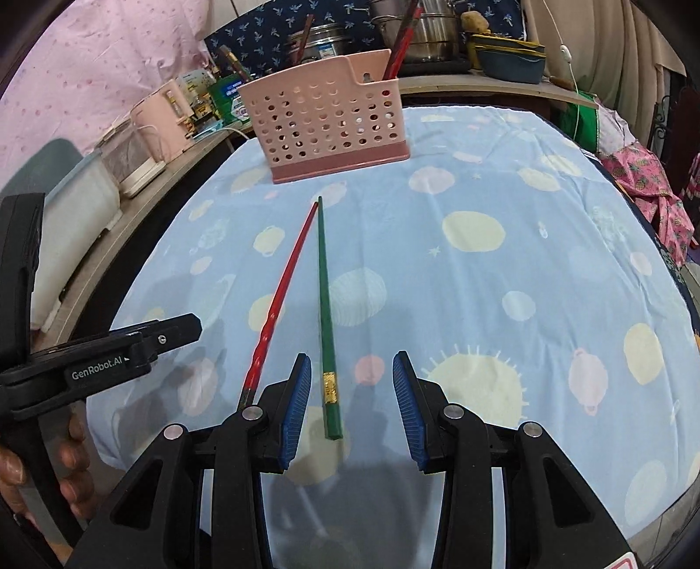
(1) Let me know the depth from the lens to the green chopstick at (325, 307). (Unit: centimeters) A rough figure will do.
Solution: 19 cm or so.
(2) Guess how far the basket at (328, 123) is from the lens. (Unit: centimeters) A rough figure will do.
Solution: It's 27 cm away.
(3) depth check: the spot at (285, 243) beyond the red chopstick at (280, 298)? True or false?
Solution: True.
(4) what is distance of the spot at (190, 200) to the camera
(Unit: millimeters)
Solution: Depth: 405 mm.
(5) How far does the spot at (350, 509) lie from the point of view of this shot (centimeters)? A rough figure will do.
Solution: It's roughly 11 cm from the lens.
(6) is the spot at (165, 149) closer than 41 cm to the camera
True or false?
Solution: False.
